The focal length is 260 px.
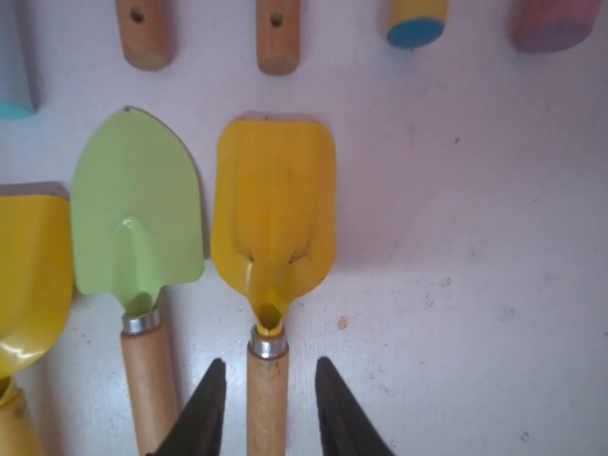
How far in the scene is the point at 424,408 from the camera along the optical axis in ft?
0.54

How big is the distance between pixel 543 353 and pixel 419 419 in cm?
8.2

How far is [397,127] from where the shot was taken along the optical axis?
15.3cm

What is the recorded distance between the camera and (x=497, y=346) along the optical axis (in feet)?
0.56

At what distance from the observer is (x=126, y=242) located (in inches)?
5.04

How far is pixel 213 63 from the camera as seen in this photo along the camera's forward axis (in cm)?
13.8

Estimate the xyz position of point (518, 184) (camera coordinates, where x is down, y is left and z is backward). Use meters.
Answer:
(-0.023, -0.121, -0.164)

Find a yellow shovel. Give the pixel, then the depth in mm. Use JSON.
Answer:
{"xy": [274, 205], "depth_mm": 126}

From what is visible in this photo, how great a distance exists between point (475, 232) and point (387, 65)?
10.3 cm

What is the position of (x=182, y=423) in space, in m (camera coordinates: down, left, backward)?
(0.047, 0.031, -0.062)

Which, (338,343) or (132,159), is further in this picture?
(338,343)

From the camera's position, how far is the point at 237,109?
14.1 cm

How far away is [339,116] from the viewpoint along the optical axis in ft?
0.49

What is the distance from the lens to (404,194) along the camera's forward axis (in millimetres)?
156

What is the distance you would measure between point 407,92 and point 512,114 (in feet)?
0.20

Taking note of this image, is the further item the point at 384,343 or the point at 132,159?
the point at 384,343
